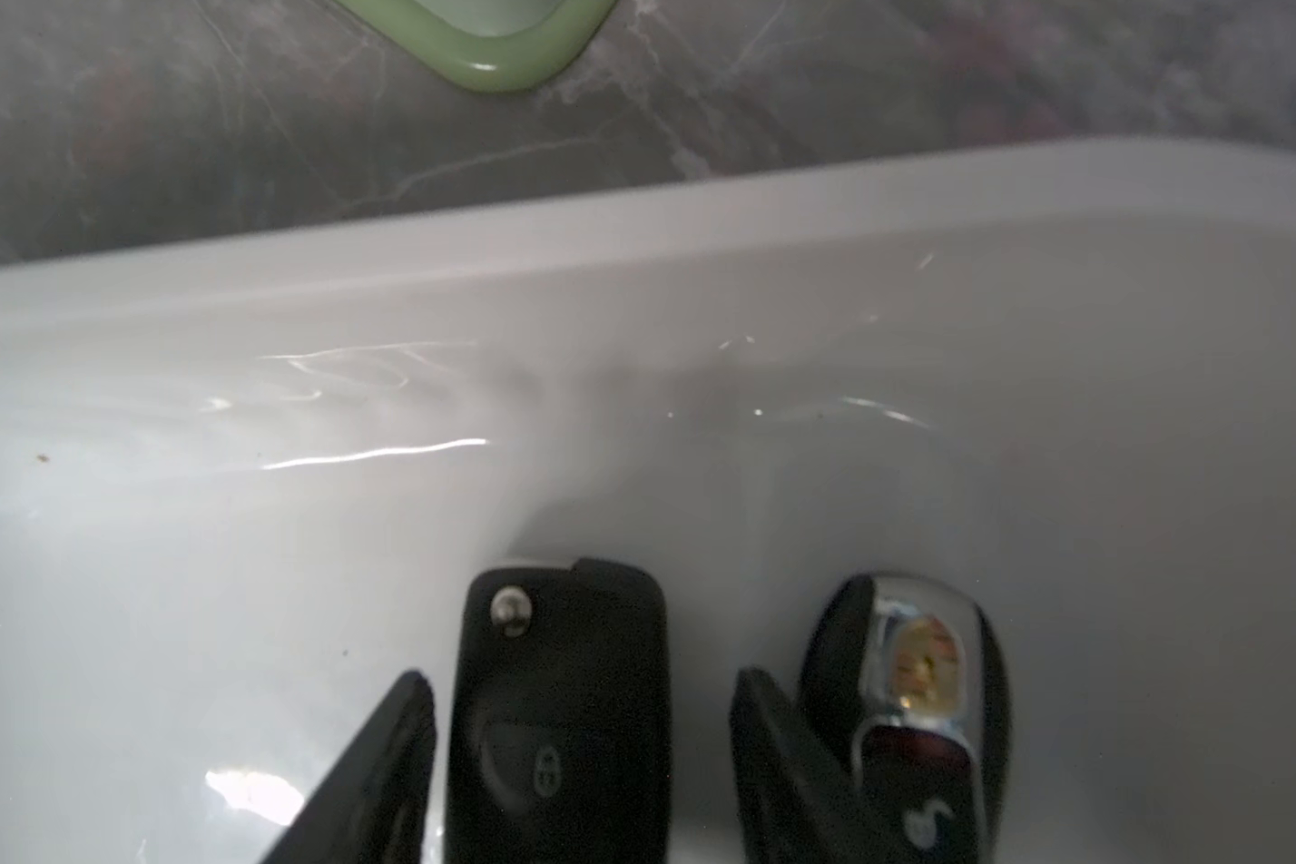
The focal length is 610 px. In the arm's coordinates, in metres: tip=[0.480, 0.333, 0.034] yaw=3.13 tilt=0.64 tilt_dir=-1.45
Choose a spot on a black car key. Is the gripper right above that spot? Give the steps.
Black car key: pixel (560, 732)
Where the gripper would land: (565, 707)
Offset right in the image ≈ 0.000 m
Offset up in the image ≈ 0.000 m
Image right, in the arm's axes = (cos(yaw), sin(yaw)) = (cos(3.13), sin(3.13)) = (-1.000, 0.012)
Image up, in the arm's axes = (-sin(yaw), cos(yaw)) = (-0.012, -1.000)
Move = offset right * image right + offset up * image up = 0.000 * (-1.000, 0.012) + 0.000 * (-0.012, -1.000) = (0.000, 0.000) m
Target = tip + move = (0.480, 0.333) + (0.000, 0.000) = (0.480, 0.333) m
Distance to move = sqrt(0.000^2 + 0.000^2) = 0.000 m
Lined up (within 0.02 m)? 0.000 < 0.02, so yes
